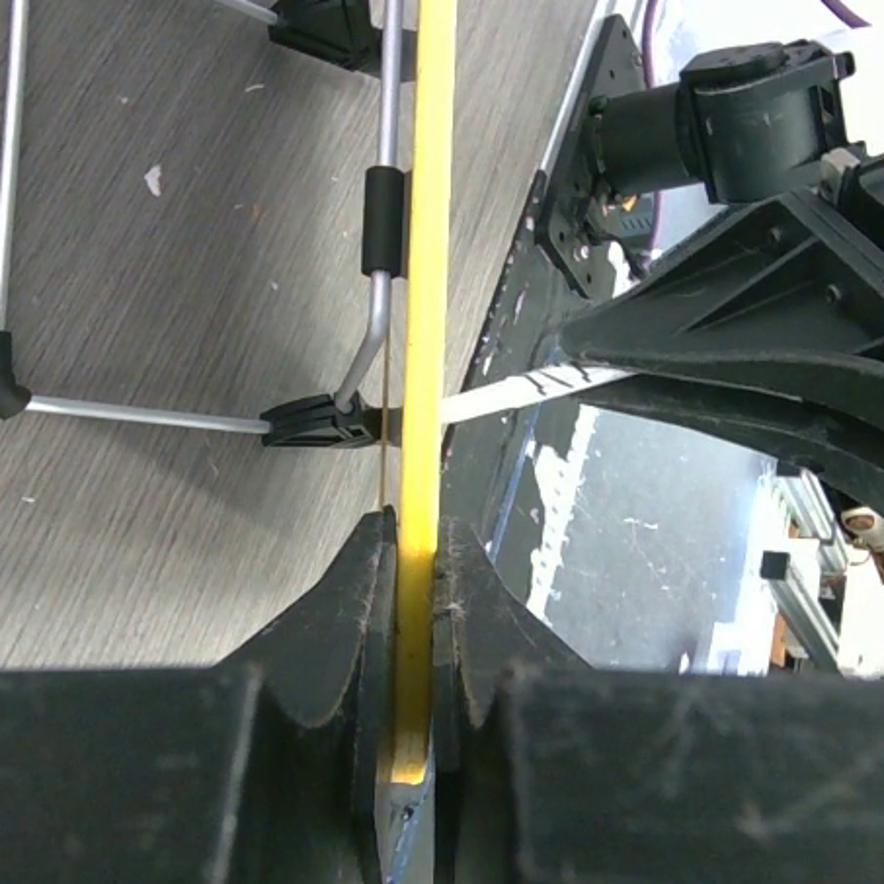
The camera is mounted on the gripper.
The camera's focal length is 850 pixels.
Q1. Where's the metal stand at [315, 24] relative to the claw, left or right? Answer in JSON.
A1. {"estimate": "left"}

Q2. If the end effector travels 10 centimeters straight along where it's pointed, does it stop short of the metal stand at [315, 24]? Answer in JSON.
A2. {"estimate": true}

